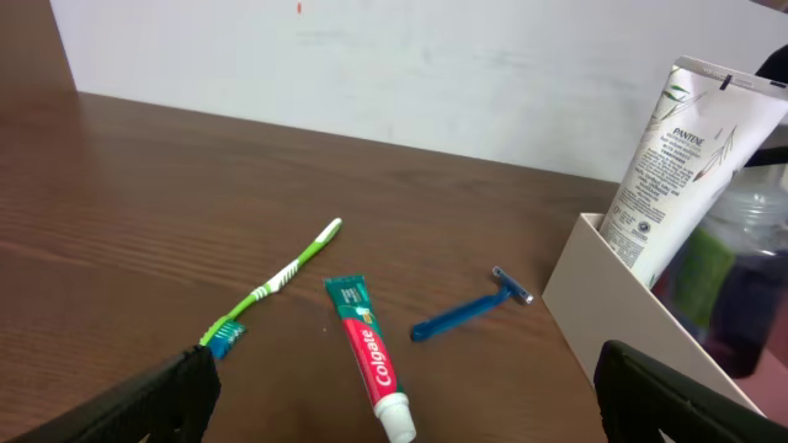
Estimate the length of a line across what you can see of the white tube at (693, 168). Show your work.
Physical span ≈ 5.9 cm
Endpoints: (645, 131), (721, 190)
Apparent span = √((721 − 645)² + (190 − 131)²) = 96 px
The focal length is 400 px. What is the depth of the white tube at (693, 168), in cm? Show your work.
Depth = focal length × physical span ÷ apparent span = 400 × 5.9 ÷ 96 = 24.6 cm
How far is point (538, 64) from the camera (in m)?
0.525
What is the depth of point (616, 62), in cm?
51.4
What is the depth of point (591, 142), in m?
0.577
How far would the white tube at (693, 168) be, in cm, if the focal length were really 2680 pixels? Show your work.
Depth = focal length × physical span ÷ apparent span = 2680 × 5.9 ÷ 96 = 164.7 cm
